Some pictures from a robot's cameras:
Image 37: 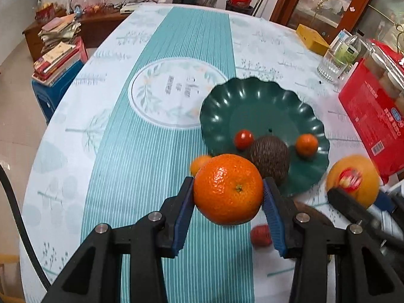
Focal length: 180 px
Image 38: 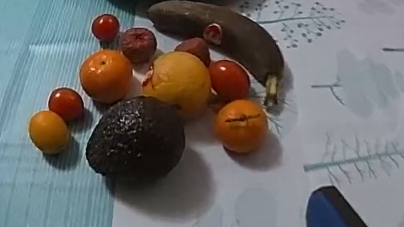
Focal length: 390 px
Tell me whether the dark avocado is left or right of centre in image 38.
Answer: left
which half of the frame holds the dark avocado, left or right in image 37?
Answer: right
